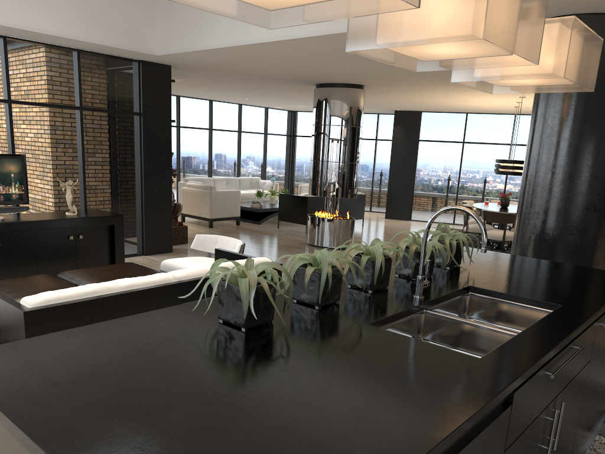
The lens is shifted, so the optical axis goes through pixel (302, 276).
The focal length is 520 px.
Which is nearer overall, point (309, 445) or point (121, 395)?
point (309, 445)

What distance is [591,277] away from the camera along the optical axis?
9.45 ft

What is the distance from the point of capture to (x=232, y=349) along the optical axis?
1597 mm

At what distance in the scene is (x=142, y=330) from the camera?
1.71m

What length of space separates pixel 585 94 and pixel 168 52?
15.9 ft

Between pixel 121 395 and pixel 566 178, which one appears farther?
pixel 566 178

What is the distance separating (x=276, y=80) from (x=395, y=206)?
6.02 meters

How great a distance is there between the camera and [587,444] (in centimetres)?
281

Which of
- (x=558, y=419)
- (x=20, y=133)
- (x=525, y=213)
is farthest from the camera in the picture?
(x=20, y=133)

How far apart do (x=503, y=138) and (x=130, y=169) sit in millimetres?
9055

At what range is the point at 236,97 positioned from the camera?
12.1 m

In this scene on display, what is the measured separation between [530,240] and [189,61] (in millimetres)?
5070

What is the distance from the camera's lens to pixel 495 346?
204cm

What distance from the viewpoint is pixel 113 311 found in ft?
10.5

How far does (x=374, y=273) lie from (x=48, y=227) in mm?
4891

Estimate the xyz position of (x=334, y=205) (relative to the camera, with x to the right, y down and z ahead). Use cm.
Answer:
(55, -125, 909)

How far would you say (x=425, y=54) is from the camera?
2.11m

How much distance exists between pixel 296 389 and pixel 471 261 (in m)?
2.10

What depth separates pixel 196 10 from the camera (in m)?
6.09

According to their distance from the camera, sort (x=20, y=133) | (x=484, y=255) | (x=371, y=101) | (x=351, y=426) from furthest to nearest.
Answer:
(x=371, y=101) → (x=20, y=133) → (x=484, y=255) → (x=351, y=426)

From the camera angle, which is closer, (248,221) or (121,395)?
(121,395)

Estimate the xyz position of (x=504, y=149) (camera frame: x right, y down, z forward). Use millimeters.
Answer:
(4865, -3064, 12576)

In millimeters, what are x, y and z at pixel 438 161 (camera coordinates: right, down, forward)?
(3429, -2917, 13133)
